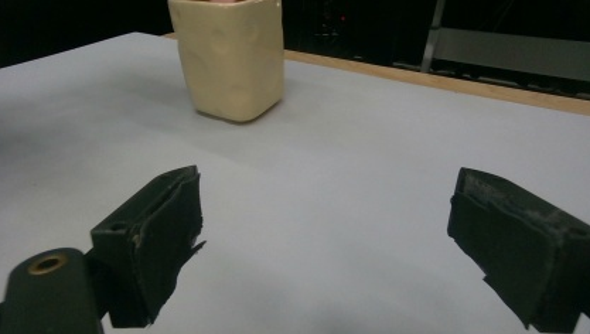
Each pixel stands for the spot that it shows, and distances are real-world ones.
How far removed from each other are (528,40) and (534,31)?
8.8 centimetres

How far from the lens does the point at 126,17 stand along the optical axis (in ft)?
2.675

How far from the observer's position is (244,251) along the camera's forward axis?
0.616ft

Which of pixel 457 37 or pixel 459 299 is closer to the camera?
pixel 459 299

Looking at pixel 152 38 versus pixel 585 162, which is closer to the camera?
pixel 585 162

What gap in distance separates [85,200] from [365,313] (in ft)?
0.687

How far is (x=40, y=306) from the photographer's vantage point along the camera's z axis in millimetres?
48

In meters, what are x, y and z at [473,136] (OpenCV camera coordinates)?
(0.165, -0.028, 0.283)

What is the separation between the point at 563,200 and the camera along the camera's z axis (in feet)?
0.705

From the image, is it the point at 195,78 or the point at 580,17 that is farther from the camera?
the point at 580,17

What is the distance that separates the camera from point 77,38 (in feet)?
2.405

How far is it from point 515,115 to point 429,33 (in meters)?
1.394

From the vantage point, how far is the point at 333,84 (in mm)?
385

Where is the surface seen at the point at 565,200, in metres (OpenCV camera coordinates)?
(0.189, 0.023, 0.215)

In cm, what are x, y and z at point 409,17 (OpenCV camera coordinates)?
(57.9, -75.5, 154.8)

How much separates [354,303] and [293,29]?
5.185 feet

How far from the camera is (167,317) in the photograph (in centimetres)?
15.6

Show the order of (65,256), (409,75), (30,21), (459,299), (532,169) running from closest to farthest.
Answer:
(65,256), (459,299), (532,169), (409,75), (30,21)

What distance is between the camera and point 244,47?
26.1cm

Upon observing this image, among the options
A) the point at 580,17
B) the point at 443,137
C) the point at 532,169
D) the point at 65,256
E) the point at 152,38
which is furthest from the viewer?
the point at 580,17

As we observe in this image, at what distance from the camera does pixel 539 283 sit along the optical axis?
0.062 metres

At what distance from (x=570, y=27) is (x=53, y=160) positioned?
183.0cm

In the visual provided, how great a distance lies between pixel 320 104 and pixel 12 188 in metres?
0.284
